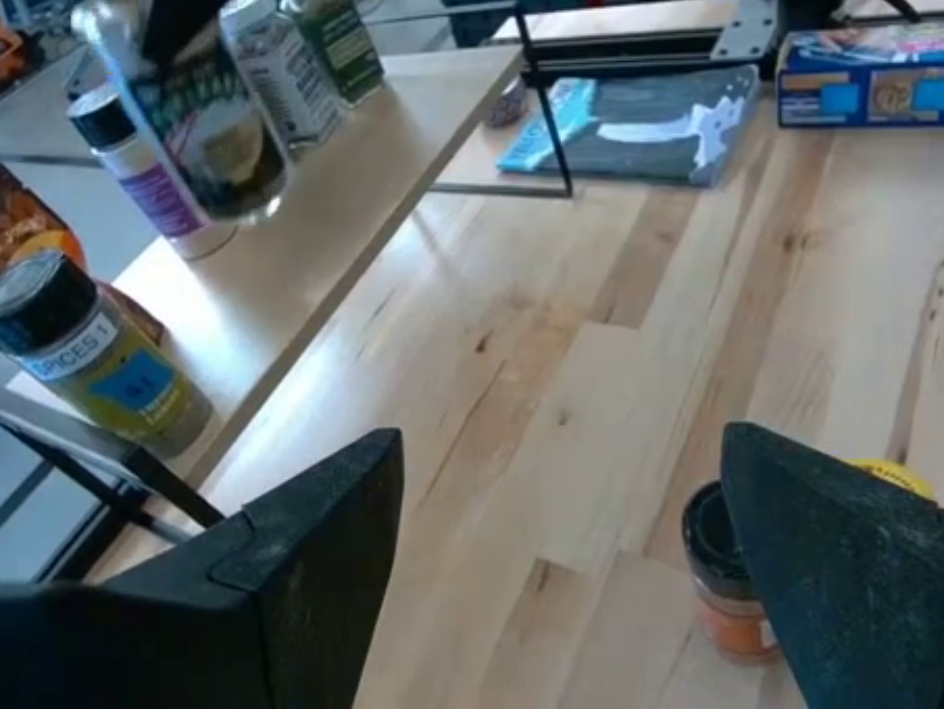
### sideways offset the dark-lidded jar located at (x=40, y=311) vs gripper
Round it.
left 19cm

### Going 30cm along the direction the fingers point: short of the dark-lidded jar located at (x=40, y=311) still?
no

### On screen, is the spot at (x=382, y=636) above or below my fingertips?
below

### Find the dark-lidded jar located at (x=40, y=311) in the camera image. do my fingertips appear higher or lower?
lower

